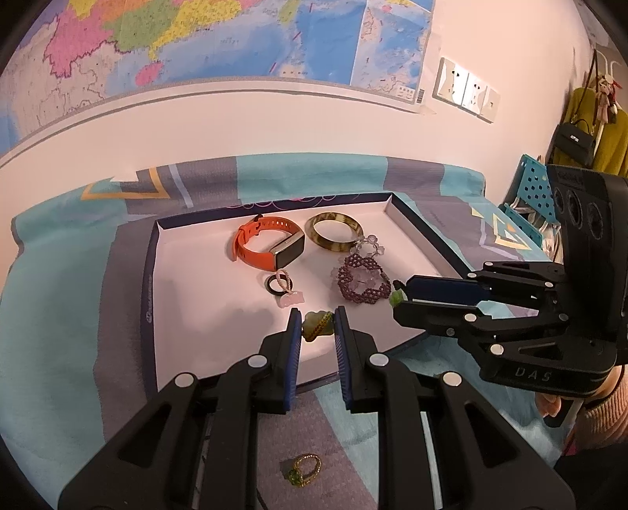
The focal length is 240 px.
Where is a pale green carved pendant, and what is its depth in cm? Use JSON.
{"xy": [317, 325], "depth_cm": 12.1}
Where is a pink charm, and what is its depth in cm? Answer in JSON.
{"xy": [283, 288], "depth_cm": 20.4}
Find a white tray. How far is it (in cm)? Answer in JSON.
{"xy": [188, 314], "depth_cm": 17.1}
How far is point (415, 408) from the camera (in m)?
0.055
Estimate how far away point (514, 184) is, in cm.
65.9
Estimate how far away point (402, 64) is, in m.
0.282
